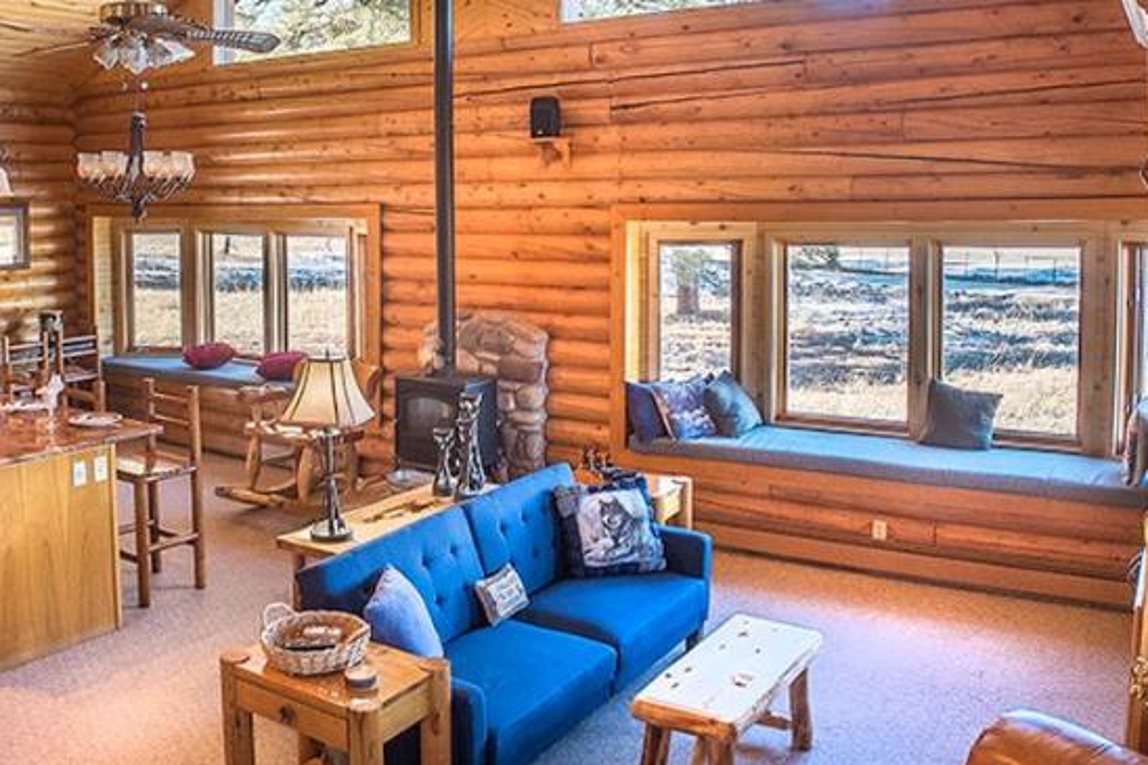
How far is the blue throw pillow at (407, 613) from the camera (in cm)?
401.2
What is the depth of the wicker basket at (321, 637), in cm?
374.6
